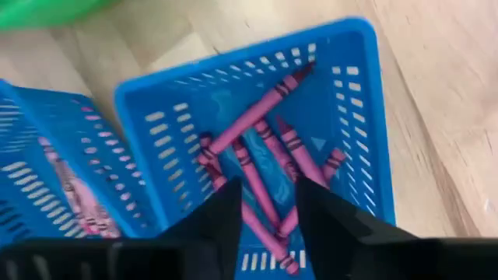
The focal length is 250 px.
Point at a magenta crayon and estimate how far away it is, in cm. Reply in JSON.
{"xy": [277, 93], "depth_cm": 14.4}
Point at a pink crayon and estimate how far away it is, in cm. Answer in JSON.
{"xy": [338, 156], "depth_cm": 15.6}
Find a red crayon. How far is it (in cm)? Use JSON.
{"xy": [261, 127], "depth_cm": 15.3}
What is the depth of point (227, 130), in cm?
15.8
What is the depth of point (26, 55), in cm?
18.4
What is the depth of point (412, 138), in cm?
14.9
